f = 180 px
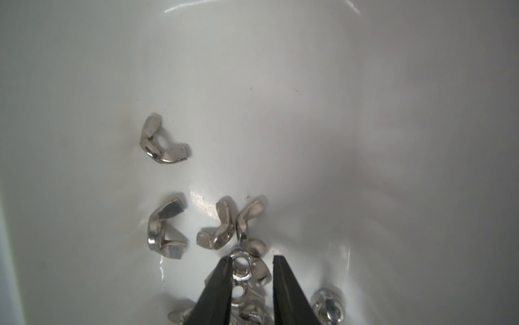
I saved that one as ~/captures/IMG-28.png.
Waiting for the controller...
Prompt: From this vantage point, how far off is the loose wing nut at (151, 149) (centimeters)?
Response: In this image, the depth of the loose wing nut at (151, 149) is roughly 11.5cm.

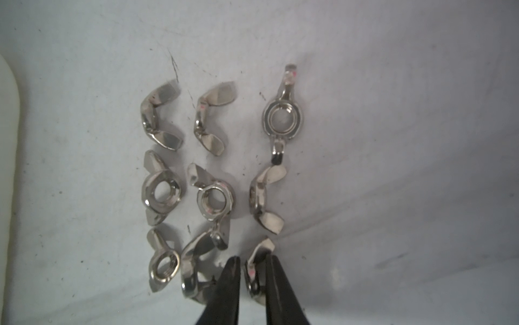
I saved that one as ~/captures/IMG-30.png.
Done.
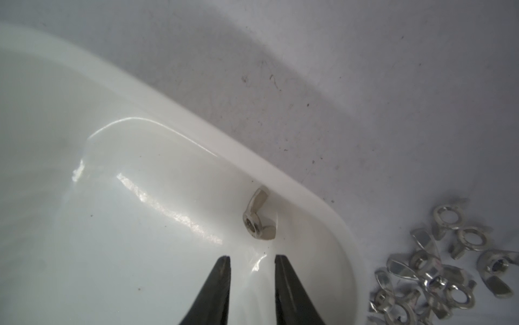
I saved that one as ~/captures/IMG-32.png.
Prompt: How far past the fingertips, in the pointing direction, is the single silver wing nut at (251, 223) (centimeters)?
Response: For the fingertips to be even with the single silver wing nut at (251, 223), the arm must advance 3.2cm.

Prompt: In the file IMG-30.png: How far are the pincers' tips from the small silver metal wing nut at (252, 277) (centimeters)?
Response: The straight-line distance between the gripper tips and the small silver metal wing nut at (252, 277) is 0.5cm.

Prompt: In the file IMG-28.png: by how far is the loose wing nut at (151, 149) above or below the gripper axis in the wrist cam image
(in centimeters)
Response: In gripper coordinates, the vertical delta from the gripper's pointing axis to the loose wing nut at (151, 149) is 4.4cm up.

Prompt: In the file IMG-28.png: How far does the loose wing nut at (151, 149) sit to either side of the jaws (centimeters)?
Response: The lateral move that lines the hand up with the loose wing nut at (151, 149) is 6.6cm to the left.

